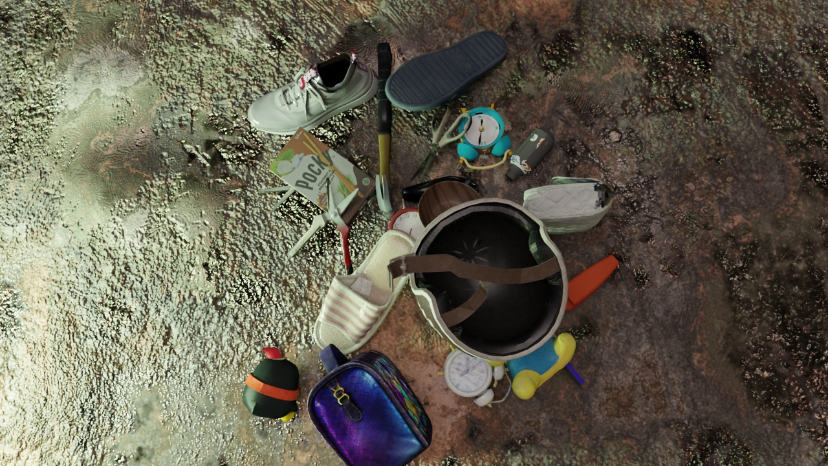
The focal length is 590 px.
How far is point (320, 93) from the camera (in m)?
1.071
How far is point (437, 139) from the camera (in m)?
1.100
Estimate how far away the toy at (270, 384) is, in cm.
104.1
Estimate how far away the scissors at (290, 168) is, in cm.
115.0
